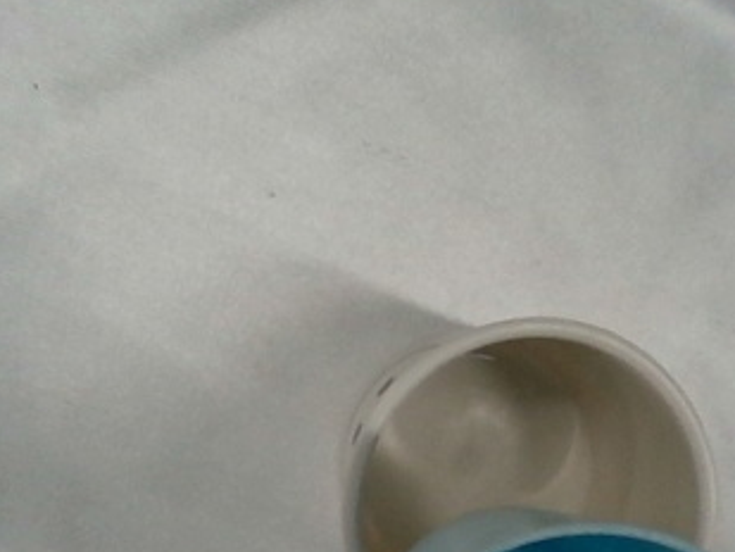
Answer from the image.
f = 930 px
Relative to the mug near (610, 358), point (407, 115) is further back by 0.068 metres.
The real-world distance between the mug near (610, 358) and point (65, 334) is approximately 0.167 metres.
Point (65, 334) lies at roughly 0.292 metres from the camera.
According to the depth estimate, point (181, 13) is 0.301 metres from the camera.
